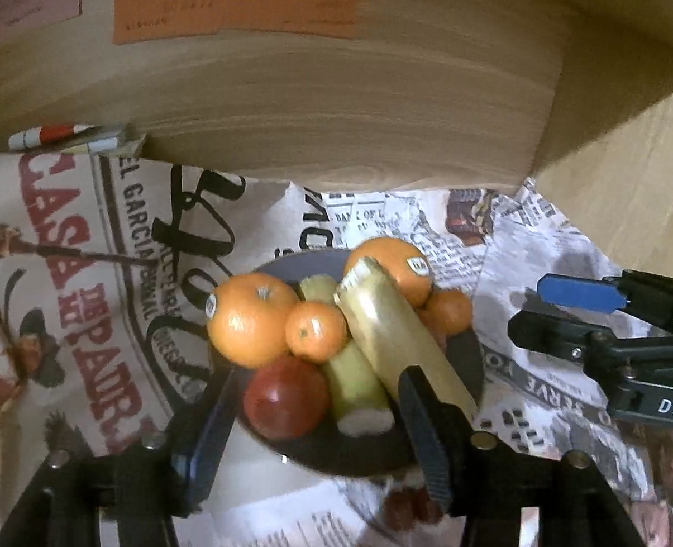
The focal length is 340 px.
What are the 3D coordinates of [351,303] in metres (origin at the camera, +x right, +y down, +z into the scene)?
(0.008, 0.016, 0.187)

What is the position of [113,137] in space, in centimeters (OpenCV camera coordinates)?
(-16.4, -10.4, 20.2)

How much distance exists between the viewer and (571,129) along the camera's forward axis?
1.174 ft

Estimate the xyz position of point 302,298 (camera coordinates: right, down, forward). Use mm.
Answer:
(-25, 19, 256)

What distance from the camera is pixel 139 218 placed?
188mm

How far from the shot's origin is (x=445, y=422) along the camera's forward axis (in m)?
0.084

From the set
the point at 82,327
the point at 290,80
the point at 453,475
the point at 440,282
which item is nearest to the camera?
the point at 453,475

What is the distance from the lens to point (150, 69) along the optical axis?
0.707 ft

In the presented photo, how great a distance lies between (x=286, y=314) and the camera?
20.3 cm

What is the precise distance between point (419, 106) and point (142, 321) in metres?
0.336

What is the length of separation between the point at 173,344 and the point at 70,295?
8.5 cm

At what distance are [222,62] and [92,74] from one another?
0.372 feet

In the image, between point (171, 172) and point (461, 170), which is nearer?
point (171, 172)

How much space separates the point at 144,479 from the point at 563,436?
27.3cm

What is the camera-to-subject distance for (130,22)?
0.180 meters

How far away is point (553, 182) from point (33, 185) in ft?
1.842

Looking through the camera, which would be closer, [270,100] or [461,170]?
[270,100]

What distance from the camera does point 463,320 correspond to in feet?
0.791

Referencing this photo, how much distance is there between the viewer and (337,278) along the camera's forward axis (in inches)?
11.34

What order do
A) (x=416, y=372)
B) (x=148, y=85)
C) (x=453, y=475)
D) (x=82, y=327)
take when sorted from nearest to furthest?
1. (x=453, y=475)
2. (x=416, y=372)
3. (x=82, y=327)
4. (x=148, y=85)

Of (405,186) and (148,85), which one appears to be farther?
(405,186)

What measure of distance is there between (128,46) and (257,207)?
0.185m

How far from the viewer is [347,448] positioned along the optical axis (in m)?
0.181
